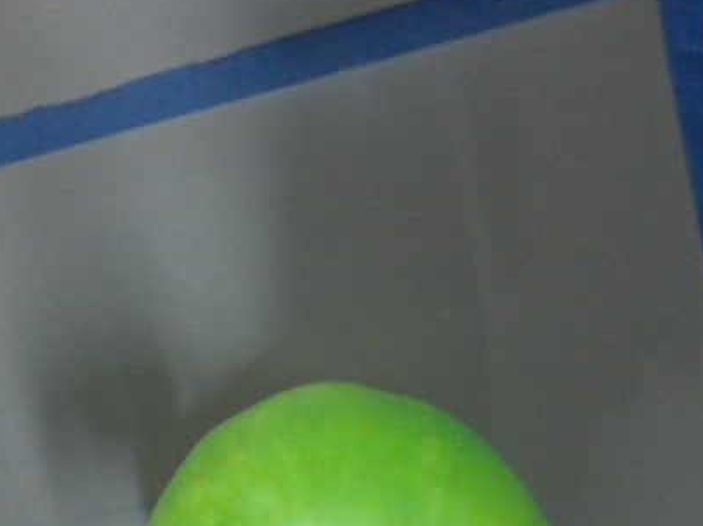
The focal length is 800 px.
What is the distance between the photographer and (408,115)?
17.7cm

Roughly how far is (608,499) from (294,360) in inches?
3.08

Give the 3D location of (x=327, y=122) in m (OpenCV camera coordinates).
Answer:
(-0.005, -0.030, 0.176)

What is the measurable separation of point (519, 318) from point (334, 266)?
0.043 metres

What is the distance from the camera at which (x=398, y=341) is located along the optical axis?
18.0 centimetres

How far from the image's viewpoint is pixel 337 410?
0.478 ft

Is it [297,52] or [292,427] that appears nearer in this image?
[292,427]

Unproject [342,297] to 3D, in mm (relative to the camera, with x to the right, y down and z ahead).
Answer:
(-2, 8, 179)

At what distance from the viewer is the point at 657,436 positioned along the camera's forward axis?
0.183 metres

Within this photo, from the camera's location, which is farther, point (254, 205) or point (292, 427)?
point (254, 205)

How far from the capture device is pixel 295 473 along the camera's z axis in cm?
13.4

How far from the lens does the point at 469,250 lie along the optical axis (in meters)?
0.179

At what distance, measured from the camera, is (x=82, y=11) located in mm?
173

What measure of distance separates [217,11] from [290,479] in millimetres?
100

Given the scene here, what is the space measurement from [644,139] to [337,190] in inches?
2.62

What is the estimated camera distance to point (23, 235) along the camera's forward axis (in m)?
0.175

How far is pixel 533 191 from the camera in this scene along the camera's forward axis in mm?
179

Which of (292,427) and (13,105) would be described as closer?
(292,427)

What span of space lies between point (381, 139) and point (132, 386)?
0.255 ft

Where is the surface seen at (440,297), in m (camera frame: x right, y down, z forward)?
(0.019, 0.008, 0.179)

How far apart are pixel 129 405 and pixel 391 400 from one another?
6.3 centimetres
